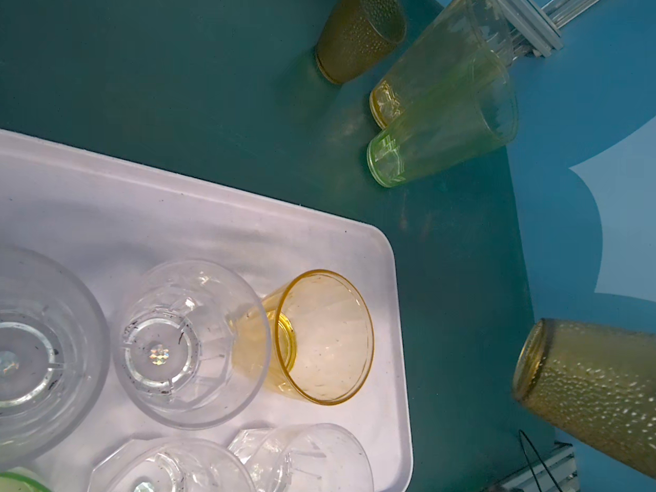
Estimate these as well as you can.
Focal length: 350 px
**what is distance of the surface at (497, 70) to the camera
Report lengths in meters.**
0.384m

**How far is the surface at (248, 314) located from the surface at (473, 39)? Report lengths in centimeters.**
33.2cm

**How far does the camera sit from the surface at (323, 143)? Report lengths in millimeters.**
403mm

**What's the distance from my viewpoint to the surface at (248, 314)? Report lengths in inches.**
8.3in

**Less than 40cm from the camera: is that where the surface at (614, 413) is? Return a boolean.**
True

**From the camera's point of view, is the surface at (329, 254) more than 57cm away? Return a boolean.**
False

